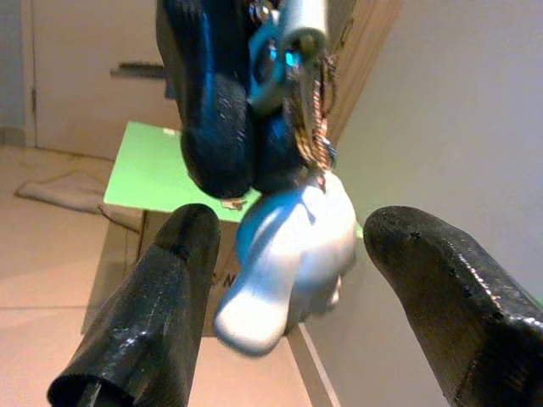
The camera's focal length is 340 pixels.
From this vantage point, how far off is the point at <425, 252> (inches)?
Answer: 2.9
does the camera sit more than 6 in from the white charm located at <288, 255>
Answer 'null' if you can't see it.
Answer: no
